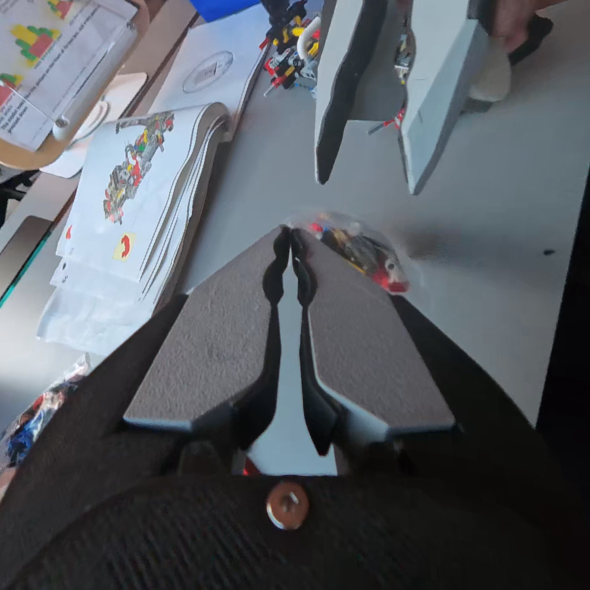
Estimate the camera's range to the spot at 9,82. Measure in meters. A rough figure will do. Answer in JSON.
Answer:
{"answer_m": 0.42}
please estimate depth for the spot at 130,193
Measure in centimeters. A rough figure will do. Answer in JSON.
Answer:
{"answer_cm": 38}
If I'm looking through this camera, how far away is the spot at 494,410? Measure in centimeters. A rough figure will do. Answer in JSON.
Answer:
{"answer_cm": 7}
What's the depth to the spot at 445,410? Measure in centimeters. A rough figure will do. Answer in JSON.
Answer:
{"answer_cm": 7}
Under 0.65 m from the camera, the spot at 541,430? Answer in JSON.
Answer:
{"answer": true}
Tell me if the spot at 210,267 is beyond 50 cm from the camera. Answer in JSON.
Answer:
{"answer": false}
